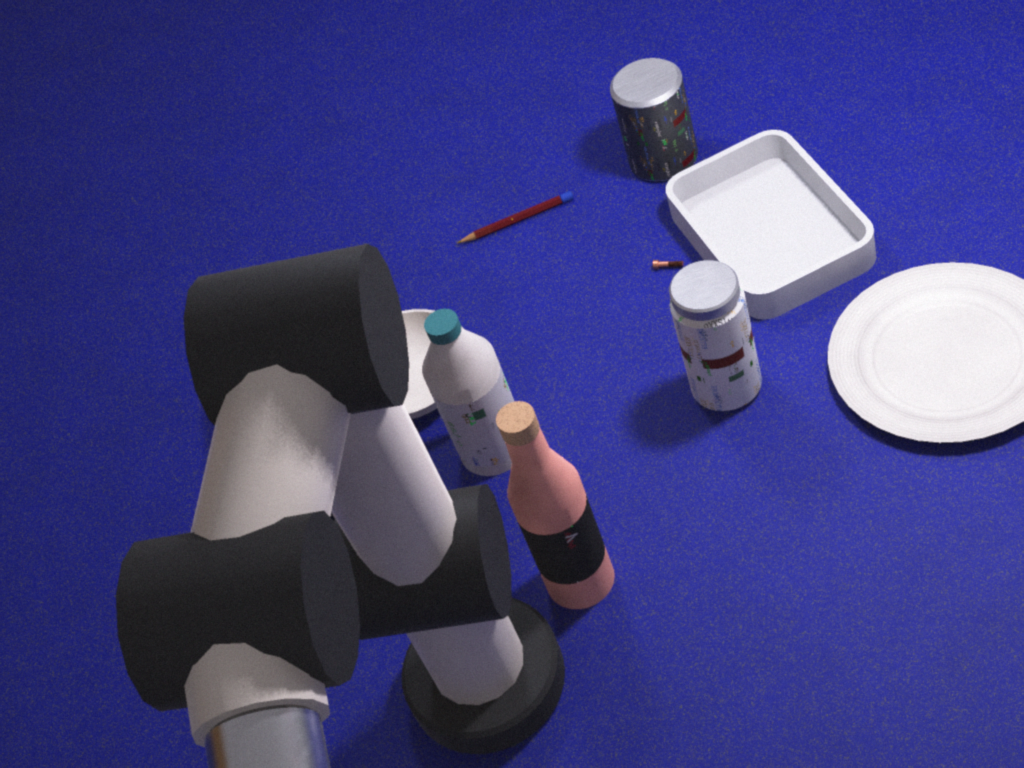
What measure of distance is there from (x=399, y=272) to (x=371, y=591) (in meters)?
0.59

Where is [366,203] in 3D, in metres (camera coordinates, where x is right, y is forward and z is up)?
(-0.161, 1.741, 0.200)

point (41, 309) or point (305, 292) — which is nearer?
point (305, 292)

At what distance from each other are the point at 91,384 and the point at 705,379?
674mm

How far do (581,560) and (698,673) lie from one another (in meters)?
0.13

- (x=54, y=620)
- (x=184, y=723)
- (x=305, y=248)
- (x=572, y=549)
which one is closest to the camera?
(x=572, y=549)

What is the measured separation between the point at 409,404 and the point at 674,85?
414mm

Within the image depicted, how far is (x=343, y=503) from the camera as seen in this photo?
105.1cm

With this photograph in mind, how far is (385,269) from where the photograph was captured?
0.99 m

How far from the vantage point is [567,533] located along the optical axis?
1258mm

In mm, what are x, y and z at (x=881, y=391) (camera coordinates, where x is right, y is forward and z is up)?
(328, 1395, -7)

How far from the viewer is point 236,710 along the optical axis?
0.85 metres

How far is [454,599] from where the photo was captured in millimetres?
1130

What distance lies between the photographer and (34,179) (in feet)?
6.31

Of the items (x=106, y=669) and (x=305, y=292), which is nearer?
(x=305, y=292)

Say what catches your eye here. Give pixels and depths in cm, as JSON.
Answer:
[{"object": "pencil", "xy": [519, 217], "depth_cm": 165.4}, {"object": "bottle", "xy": [554, 513], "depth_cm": 123.6}]

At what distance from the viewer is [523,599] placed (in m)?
1.36

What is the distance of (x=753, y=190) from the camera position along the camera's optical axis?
1.60m
